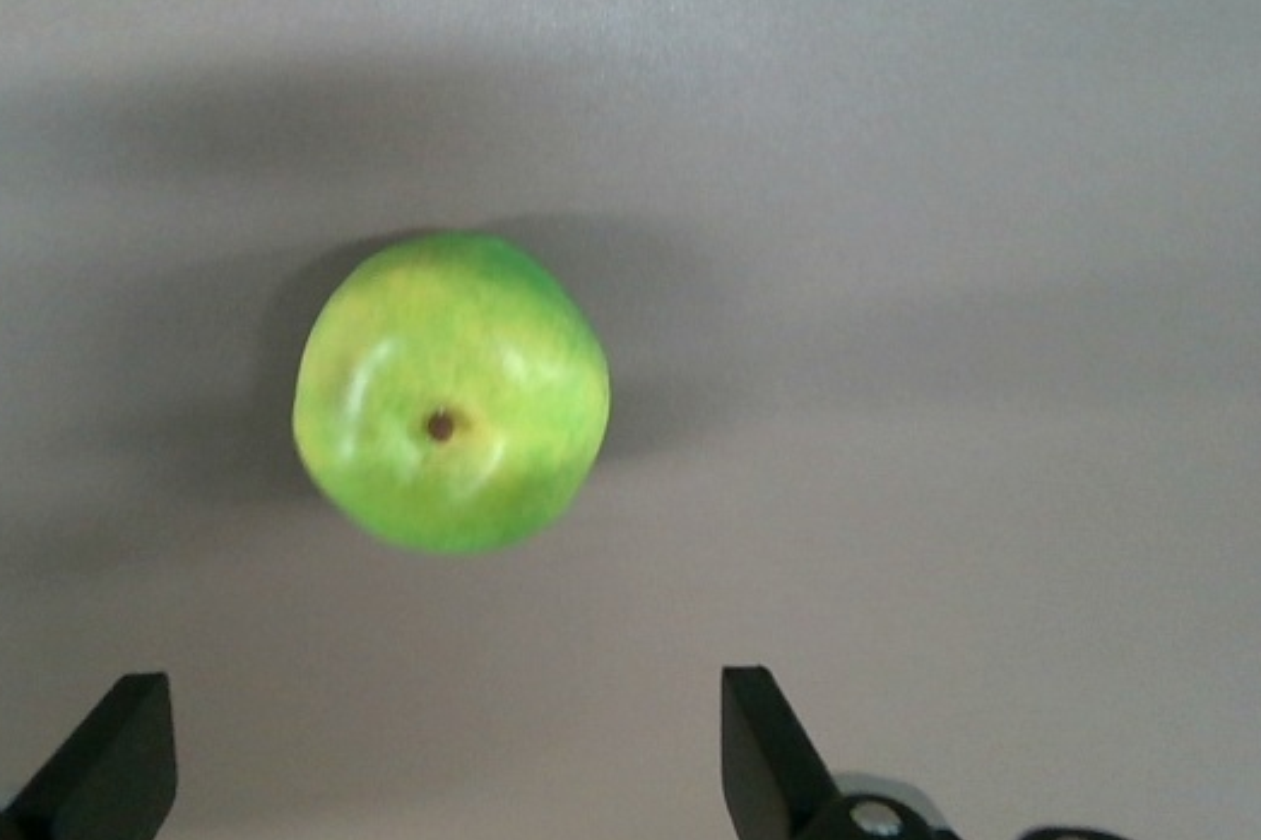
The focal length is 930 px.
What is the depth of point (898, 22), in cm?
25.5
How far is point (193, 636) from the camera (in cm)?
30.5
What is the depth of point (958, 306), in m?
0.282
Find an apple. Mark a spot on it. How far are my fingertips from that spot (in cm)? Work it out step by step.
Where the fingertips would meet: pixel (447, 687), depth ≈ 16.4 cm
Apple: pixel (451, 391), depth ≈ 22.3 cm
Forward = object depth - fingertip depth = 22.3 - 16.4 = 5.9 cm
Right of the fingertips ≈ -0.3 cm
Down from the fingertips ≈ -4.9 cm
Straight-line distance = sqrt(forward^2 + right^2 + down^2) = sqrt(5.9^2 + (-0.3)^2 + (-4.9)^2) = 7.7 cm
